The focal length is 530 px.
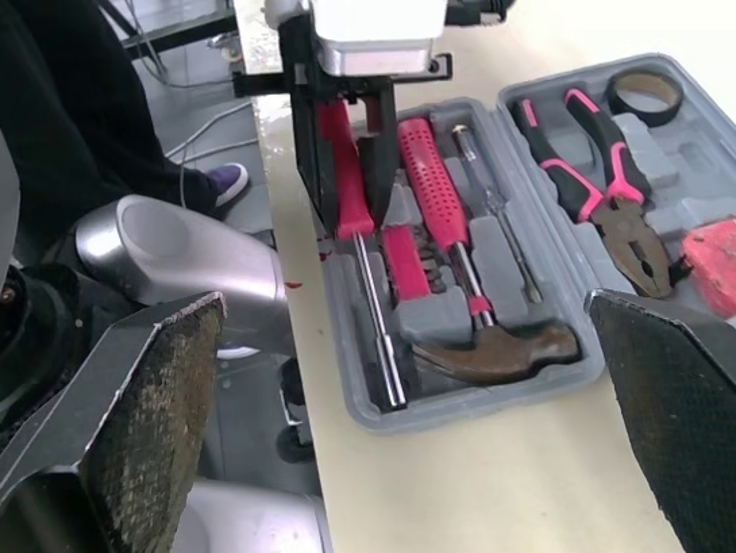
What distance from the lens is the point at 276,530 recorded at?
0.35 meters

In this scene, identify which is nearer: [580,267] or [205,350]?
[205,350]

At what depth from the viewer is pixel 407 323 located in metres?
0.26

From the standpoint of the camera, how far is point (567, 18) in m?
0.40

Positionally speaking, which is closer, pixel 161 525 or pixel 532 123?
pixel 161 525

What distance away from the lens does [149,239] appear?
16.01 inches

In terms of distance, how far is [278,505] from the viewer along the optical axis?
36.7cm

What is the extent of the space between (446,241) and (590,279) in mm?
74

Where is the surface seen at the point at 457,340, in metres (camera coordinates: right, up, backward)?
(0.044, -0.032, -0.262)

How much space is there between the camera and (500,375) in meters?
0.24

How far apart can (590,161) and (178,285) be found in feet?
1.02

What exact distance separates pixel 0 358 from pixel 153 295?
0.459 feet

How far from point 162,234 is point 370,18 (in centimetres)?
29.1

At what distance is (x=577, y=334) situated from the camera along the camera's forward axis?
249 millimetres

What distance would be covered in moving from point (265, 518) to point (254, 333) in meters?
0.19

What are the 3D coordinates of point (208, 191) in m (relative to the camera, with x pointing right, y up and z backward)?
(-0.366, 0.193, -1.198)

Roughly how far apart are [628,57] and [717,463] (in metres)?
0.33

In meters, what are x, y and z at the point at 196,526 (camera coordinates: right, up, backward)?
(-0.107, -0.156, -0.322)

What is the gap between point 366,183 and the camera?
0.904ft

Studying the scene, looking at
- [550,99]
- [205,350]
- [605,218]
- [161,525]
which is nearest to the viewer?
[161,525]

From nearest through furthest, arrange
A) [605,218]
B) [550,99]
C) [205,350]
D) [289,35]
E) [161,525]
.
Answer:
[161,525] → [205,350] → [289,35] → [605,218] → [550,99]

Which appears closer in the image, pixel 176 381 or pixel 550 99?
pixel 176 381

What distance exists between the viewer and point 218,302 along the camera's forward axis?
0.328 ft
